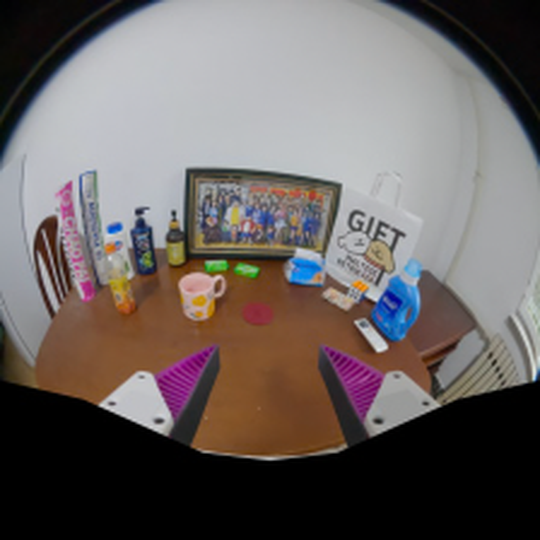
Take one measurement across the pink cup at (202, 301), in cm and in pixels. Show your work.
Physical span ~ 12.6 cm
Endpoints: (202, 273), (202, 319)
Span in the image = 319 - 273 = 46 px
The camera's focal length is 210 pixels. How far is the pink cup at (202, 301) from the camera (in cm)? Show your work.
Depth = focal length * physical span / span in the image = 210 * 12.6 / 46 = 57.5 cm
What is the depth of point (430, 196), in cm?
96.3
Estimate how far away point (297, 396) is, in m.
0.38
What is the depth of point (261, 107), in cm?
63.2
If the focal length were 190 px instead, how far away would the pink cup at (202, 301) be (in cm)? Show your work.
Depth = focal length * physical span / span in the image = 190 * 12.6 / 46 = 52.0 cm
